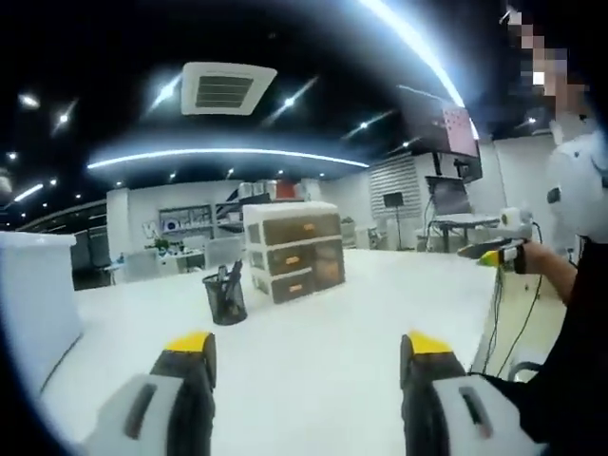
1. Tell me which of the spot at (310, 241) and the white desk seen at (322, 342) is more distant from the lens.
The spot at (310, 241).
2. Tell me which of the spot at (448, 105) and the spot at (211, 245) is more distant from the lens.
The spot at (211, 245).
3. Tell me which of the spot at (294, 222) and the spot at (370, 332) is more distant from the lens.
The spot at (294, 222).
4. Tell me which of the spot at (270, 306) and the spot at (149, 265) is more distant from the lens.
The spot at (149, 265).
